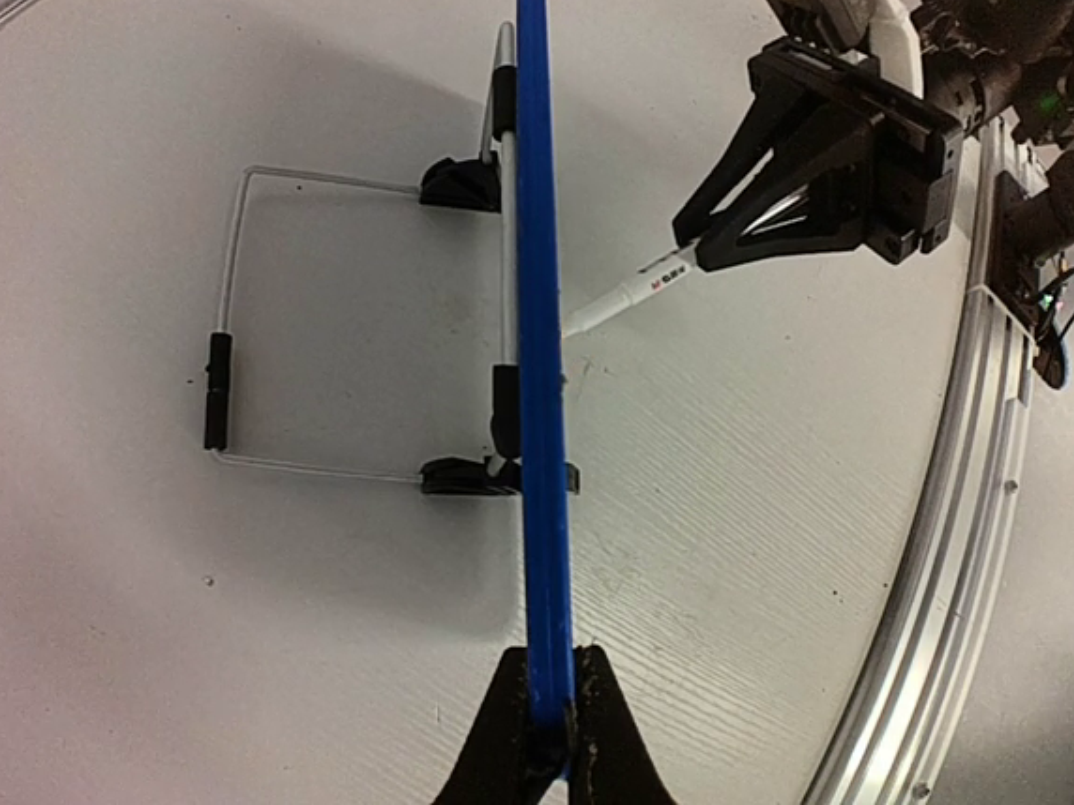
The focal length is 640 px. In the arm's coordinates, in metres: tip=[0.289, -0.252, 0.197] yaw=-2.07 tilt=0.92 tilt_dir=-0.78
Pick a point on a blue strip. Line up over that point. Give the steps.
Blue strip: pixel (545, 475)
Where the gripper would land: (415, 629)
Error right in the picture ≈ -0.011 m (as if seen from straight overhead; perspective puts the point's pixel right of the landing spot)
Error up in the picture ≈ 0.027 m
Picture right, in the arm's axes = (cos(yaw), sin(yaw)) = (cos(-2.07), sin(-2.07)) = (-0.479, -0.878)
Picture up, in the arm's axes = (-sin(yaw), cos(yaw)) = (0.878, -0.479)
Move = error right × picture right + error up × picture up = -0.011 × (-0.479, -0.878) + 0.027 × (0.878, -0.479) = (0.029, -0.003) m
New position = tip + move = (0.289, -0.252) + (0.029, -0.003) = (0.318, -0.255) m
Length of the move = √(0.029² + (-0.003)²) = 0.029 m
Lined up already (within 0.02 m)? 0.029 ≥ 0.02, so no
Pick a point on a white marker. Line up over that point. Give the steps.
White marker: pixel (675, 265)
Where the gripper would land: (415, 629)
Error right in the picture ≈ 0.073 m
Error up in the picture ≈ 0.133 m
Picture right, in the arm's axes = (cos(yaw), sin(yaw)) = (cos(-2.07), sin(-2.07)) = (-0.479, -0.878)
Picture up, in the arm's axes = (-sin(yaw), cos(yaw)) = (0.878, -0.479)
Move = error right × picture right + error up × picture up = 0.073 × (-0.479, -0.878) + 0.133 × (0.878, -0.479) = (0.082, -0.128) m
New position = tip + move = (0.289, -0.252) + (0.082, -0.128) = (0.371, -0.380) m
Length of the move = √(0.082² + (-0.128)²) = 0.152 m
Lined up already (within 0.02 m)? 0.152 ≥ 0.02, so no
